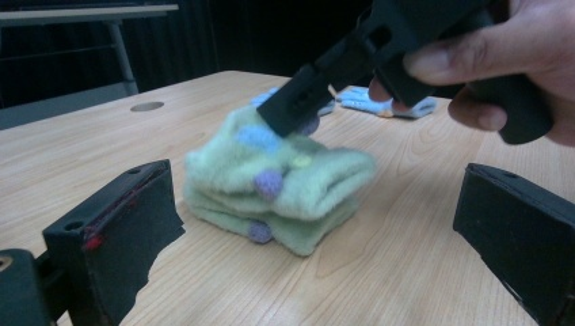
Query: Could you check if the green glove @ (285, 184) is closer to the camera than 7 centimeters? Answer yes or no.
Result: no
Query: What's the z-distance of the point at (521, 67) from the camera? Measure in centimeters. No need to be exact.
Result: Estimated at 13 centimeters.
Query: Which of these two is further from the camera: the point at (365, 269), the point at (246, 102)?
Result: It would be the point at (246, 102).
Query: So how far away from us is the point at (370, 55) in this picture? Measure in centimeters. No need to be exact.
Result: It's roughly 13 centimeters from the lens.
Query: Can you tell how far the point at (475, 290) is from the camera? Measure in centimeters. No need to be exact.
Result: 15 centimeters from the camera.
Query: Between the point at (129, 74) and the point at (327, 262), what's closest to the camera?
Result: The point at (327, 262) is in front.
